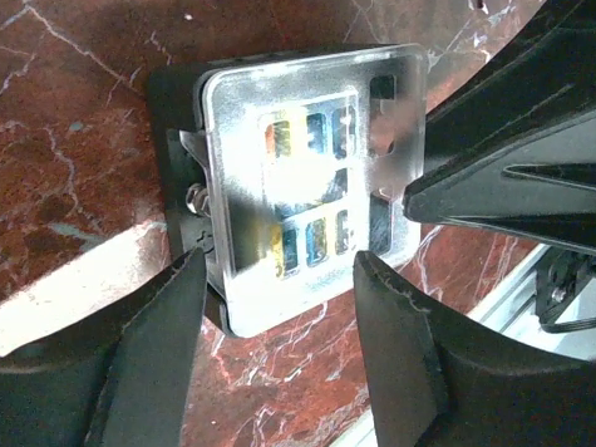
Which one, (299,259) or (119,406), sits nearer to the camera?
(119,406)

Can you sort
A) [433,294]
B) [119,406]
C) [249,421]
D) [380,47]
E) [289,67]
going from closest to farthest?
[119,406], [289,67], [380,47], [249,421], [433,294]

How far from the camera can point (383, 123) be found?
0.166 meters

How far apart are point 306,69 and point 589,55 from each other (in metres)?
0.104

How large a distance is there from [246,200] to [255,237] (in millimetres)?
13

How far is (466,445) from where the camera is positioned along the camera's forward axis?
6.3 cm

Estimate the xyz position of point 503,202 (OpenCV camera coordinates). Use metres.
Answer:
(0.069, -0.007, 0.166)

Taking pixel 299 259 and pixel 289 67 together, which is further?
pixel 299 259

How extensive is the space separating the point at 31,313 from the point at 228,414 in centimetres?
10.1

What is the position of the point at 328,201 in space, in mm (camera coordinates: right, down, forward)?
(10, -7, 162)

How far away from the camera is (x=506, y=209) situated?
168mm

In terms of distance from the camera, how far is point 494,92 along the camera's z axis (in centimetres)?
17.6

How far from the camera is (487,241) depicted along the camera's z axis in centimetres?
32.4

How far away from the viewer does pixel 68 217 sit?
145 millimetres

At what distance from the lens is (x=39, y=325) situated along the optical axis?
0.150 m

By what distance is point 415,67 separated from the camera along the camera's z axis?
0.167 m

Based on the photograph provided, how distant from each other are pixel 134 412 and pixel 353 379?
20.6 centimetres
